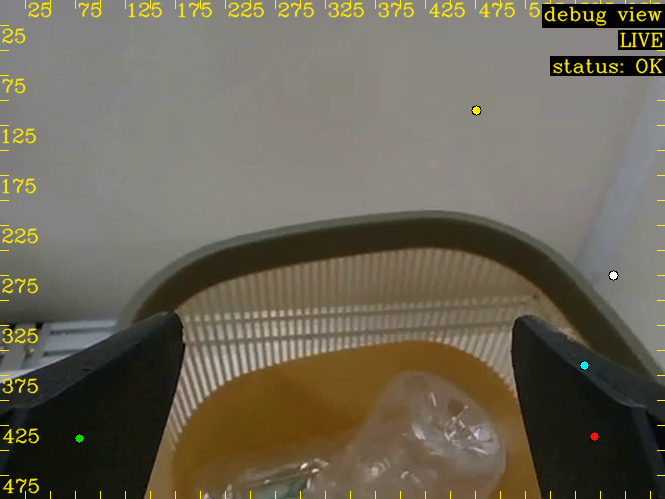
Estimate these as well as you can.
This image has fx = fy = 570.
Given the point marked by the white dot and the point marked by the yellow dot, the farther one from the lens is the point marked by the white dot.
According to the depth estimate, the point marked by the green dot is 10.1 centimetres from the camera.
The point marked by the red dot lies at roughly 9.2 centimetres from the camera.
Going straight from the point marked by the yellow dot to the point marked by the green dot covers 53.0 centimetres.
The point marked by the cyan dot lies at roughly 10.2 centimetres from the camera.
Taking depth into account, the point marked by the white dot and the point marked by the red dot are 67.8 centimetres apart.
